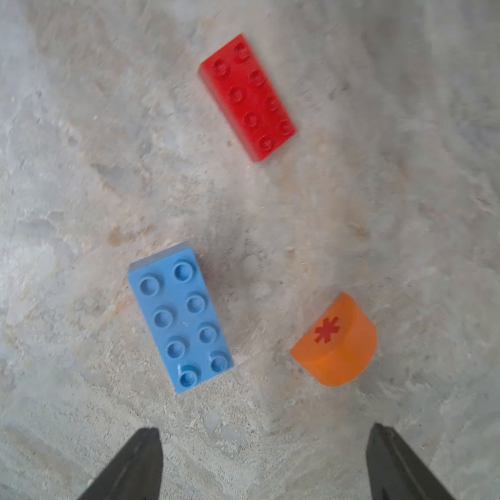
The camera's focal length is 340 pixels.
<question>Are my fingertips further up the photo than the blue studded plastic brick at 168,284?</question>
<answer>no</answer>
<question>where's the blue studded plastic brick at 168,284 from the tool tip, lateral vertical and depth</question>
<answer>47 mm left; 0 mm up; 75 mm forward</answer>
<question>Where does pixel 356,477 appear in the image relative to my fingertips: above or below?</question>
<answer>below</answer>
